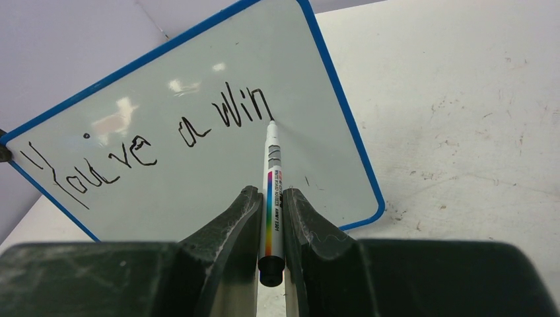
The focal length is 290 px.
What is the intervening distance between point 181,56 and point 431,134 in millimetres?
264

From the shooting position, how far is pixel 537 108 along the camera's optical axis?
0.277 meters

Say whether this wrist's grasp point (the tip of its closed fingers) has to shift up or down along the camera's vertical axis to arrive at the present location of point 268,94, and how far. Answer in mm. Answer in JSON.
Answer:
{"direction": "up", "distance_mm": 65}

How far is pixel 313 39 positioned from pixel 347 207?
14.5 centimetres

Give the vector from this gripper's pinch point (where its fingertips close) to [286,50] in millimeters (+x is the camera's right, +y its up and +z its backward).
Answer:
(9, 90, -43)

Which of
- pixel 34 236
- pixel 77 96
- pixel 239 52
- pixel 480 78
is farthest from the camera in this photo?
pixel 34 236

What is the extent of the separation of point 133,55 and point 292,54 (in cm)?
78.3

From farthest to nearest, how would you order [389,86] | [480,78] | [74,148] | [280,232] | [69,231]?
[69,231] > [389,86] > [480,78] > [74,148] > [280,232]

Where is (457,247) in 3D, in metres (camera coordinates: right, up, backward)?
(0.020, -0.010, -0.032)

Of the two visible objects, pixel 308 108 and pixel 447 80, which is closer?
pixel 308 108

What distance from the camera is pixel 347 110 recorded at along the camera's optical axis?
0.682 ft

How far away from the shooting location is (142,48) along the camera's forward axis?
0.833 meters

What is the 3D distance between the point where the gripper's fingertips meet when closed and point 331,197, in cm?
11.5

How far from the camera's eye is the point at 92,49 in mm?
727

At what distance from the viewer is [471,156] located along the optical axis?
0.277 meters

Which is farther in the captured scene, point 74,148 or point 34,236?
point 34,236

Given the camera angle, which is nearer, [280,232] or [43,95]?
[280,232]

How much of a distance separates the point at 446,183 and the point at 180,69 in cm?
25.7

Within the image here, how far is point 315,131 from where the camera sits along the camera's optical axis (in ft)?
0.717

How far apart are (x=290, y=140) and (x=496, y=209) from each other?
0.610ft

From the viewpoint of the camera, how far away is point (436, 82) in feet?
1.144

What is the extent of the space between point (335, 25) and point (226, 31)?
0.395 m

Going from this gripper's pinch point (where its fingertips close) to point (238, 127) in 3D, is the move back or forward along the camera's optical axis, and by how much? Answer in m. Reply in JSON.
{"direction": "forward", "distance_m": 0.075}

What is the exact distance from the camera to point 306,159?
0.233 meters

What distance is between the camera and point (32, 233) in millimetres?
568

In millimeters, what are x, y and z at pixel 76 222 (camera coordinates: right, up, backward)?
(-210, -67, -297)

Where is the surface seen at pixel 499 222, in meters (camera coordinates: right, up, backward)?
(0.184, -0.054, -0.235)
